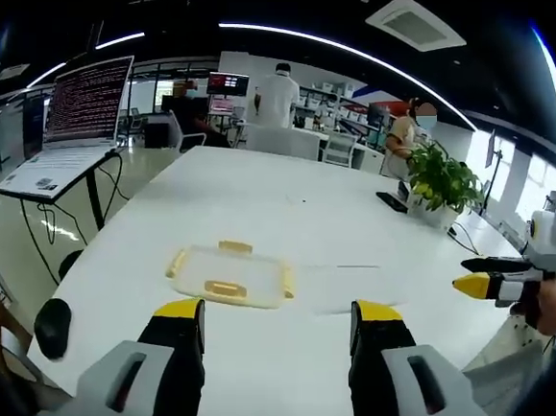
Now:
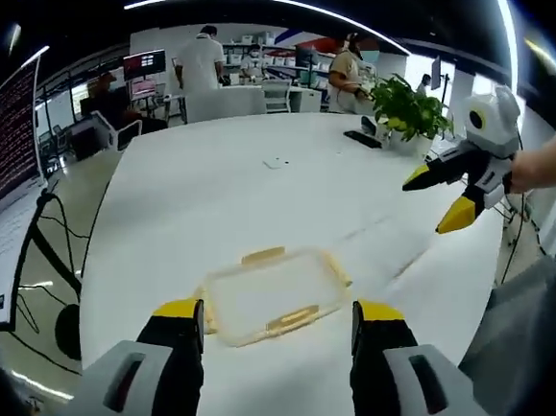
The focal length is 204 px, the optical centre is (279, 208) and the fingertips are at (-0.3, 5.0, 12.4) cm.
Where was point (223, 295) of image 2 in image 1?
[194, 261]
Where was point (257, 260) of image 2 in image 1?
[229, 249]
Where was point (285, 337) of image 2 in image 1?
[215, 304]
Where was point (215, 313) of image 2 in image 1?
[180, 267]
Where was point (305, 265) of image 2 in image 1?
[262, 268]
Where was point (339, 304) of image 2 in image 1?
[271, 305]
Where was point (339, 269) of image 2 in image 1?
[286, 282]
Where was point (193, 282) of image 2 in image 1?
[179, 245]
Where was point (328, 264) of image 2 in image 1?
[281, 275]
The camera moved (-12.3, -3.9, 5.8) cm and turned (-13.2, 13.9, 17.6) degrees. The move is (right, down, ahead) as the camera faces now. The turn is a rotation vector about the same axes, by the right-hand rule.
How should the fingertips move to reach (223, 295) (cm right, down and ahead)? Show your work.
In image 1: (194, 261)
Lens distortion: small
Corrected for the turn = (194, 261) rotated by (13.2, -13.9, -17.6) degrees = (151, 250)
Parallax in x = 151 - 223 = -72 px
Pixels from centre = 151 - 279 = -128 px
Depth = (focal length * move right - pixels from centre * move ahead) / parallax = (204 * (-12.3) - (-128) * 5.8) / (-72) = (-2509.2 - (-742.4)) / (-72) = -1766.8 / (-72) = 24.5 cm
Right of the camera ≈ -7.4 cm
Down from the camera ≈ 11.6 cm
From the fingertips = (right, down, depth) - fingertips = (-7.4, 11.6, 24.5) - (-0.3, 5.0, 12.4) = (-7.1, 6.6, 12.1) cm
Between the fingers? no
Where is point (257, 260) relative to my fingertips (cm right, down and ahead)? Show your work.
In image 1: (229, 249)
Lens distortion: small
Corrected for the turn = (229, 249) rotated by (13.2, -13.9, -17.6) degrees = (184, 225)
Parallax in x = 184 - 257 = -73 px
Pixels from centre = 184 - 279 = -95 px
Depth = (focal length * move right - pixels from centre * move ahead) / parallax = (204 * (-12.3) - (-95) * 5.8) / (-73) = (-2509.2 - (-551)) / (-73) = -1958.2 / (-73) = 26.8 cm
Right of the camera ≈ -2.9 cm
Down from the camera ≈ 7.0 cm
From the fingertips = (right, down, depth) - fingertips = (-2.9, 7.0, 26.8) - (-0.3, 5.0, 12.4) = (-2.6, 2.0, 14.4) cm
Between the fingers? no
